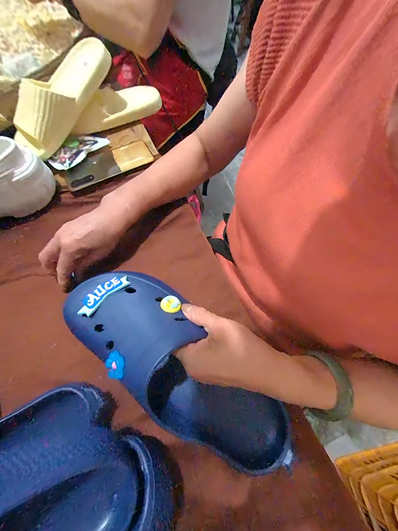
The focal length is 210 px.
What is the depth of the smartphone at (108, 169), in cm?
38.7
